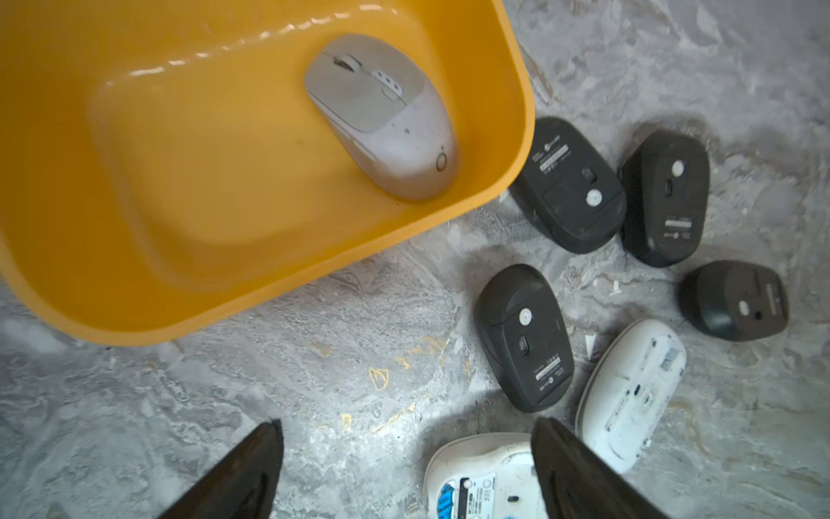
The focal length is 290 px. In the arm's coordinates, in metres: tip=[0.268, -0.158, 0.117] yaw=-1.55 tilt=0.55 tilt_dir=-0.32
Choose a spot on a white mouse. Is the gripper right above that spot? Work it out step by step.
White mouse: pixel (376, 98)
Spot straight below the gripper: (377, 351)
Gap right in the picture ~ -0.005 m
Gap up in the picture ~ 0.140 m
Picture right, in the arm's axes = (cos(yaw), sin(yaw)) = (cos(-1.55), sin(-1.55)) = (0.021, -1.000)
Picture up, in the arm's axes = (-sin(yaw), cos(yaw)) = (1.000, 0.021)
Move = gap right * picture right + gap up * picture up = -0.005 * (0.021, -1.000) + 0.140 * (1.000, 0.021) = (0.140, 0.008) m
New position = tip + move = (0.268, -0.158) + (0.140, 0.008) = (0.408, -0.150) m
Length of the move = sqrt(0.140**2 + 0.008**2) = 0.140 m
Lined up (within 0.02 m)? 0.140 >= 0.02, so no
